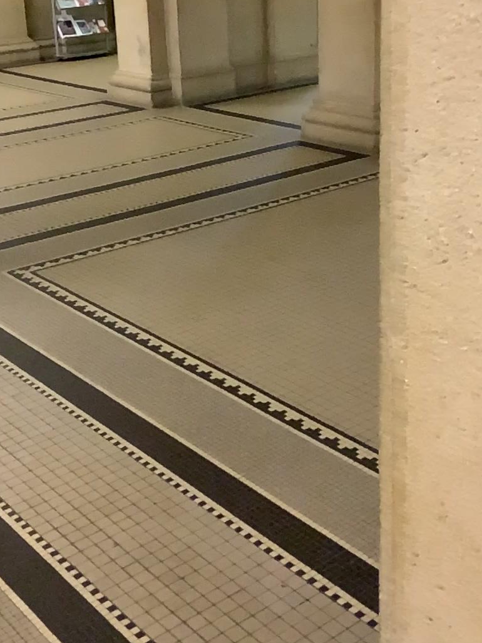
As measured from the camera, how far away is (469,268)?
0.99 meters

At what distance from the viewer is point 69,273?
4.55m

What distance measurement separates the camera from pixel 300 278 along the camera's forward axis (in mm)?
4367

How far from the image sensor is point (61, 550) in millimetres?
2646

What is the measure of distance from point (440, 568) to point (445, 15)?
23.9 inches

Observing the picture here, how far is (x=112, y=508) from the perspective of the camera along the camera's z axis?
9.27ft

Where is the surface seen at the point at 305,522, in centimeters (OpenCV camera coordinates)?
(17, 53, 272)

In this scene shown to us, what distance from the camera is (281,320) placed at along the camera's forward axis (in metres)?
3.97

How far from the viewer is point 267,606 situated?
2.42 meters

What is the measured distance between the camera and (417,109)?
0.97 metres

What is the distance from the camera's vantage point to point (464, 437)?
1.06 meters

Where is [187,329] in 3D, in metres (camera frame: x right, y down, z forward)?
(-0.21, 0.03, 3.93)

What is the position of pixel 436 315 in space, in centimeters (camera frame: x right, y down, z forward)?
(20, -1, 104)
